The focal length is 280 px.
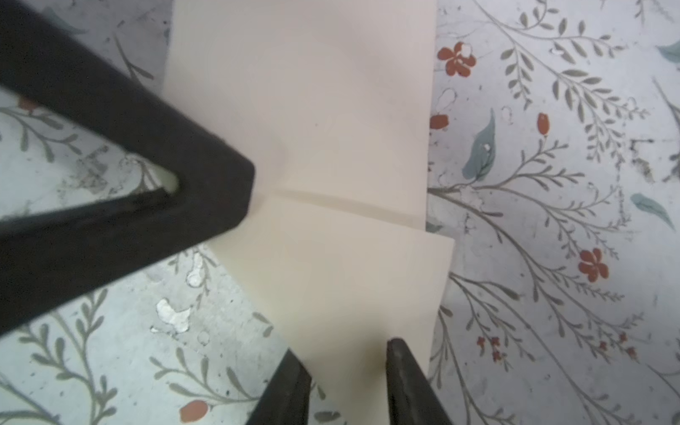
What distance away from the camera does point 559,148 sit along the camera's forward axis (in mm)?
124

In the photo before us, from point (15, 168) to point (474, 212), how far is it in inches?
7.42

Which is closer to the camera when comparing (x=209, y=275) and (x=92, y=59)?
(x=92, y=59)

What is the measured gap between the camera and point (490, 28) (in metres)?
0.125

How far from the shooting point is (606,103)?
0.412ft

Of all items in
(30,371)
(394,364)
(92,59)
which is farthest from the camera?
(30,371)

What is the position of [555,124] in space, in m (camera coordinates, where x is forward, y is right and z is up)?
(0.124, 0.100, 0.038)

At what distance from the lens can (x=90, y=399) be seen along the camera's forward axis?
4.47 inches

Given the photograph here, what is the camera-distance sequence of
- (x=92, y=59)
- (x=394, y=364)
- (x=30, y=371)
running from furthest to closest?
(x=30, y=371)
(x=394, y=364)
(x=92, y=59)

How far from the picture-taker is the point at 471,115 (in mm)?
123

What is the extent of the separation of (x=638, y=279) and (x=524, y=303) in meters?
0.055

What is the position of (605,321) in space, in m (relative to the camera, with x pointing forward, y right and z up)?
(0.122, 0.116, -0.044)

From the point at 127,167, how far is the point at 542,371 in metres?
0.190

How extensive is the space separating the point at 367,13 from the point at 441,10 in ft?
0.117

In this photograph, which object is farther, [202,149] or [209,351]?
[209,351]

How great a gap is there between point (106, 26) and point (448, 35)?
0.149m

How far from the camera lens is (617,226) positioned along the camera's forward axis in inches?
4.87

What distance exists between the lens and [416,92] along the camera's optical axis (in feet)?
0.399

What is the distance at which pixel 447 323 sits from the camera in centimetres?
11.9

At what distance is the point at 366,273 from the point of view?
115mm

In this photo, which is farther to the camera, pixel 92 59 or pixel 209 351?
pixel 209 351

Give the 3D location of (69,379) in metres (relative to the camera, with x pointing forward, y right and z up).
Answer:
(0.114, -0.101, -0.058)

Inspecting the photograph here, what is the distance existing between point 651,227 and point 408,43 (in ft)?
0.448
